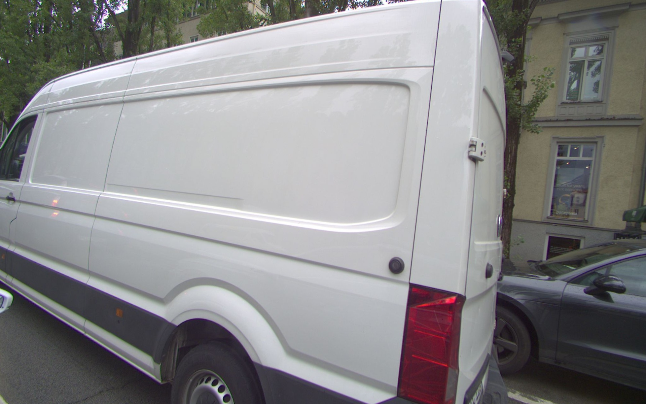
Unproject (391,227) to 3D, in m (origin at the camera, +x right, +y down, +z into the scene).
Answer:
(0.28, 0.07, 1.40)

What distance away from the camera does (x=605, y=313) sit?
3.17 m

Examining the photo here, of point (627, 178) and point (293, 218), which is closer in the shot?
point (293, 218)

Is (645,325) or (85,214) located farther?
(645,325)

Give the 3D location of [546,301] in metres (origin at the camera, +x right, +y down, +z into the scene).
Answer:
(2.25, 0.88, 3.35)

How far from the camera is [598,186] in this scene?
40.0 feet

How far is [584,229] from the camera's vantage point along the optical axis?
1229cm

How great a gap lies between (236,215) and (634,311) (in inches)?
145

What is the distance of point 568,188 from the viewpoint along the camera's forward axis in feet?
43.0

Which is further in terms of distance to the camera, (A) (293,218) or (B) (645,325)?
(B) (645,325)

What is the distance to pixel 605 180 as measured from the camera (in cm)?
1209

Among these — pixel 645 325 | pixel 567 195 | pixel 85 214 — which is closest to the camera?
pixel 85 214

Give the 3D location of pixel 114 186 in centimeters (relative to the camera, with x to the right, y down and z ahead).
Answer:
(-159, -18, 252)

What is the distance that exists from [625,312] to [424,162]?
314cm

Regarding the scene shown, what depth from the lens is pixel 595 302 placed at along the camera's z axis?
10.4ft

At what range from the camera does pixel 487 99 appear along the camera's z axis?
1312mm

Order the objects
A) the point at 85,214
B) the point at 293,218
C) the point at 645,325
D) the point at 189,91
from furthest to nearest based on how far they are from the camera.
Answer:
1. the point at 645,325
2. the point at 85,214
3. the point at 189,91
4. the point at 293,218

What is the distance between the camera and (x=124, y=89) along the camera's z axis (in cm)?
258

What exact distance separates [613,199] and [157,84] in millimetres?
15052

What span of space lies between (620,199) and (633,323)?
1184 cm

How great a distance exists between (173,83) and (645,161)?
1551 cm

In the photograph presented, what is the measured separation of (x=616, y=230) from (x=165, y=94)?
15032 mm

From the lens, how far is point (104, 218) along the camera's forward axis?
2.46 metres
